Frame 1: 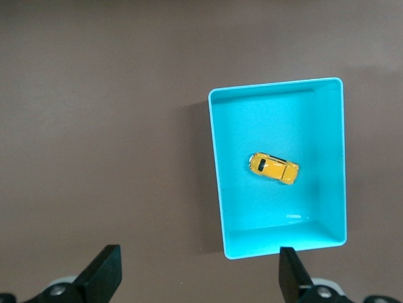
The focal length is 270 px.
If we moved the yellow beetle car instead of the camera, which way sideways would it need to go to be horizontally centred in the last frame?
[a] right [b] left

b

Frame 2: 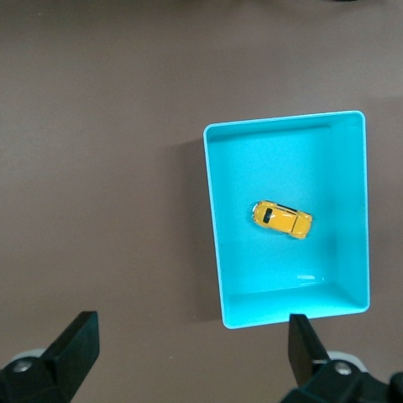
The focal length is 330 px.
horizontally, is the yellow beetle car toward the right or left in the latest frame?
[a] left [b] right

b

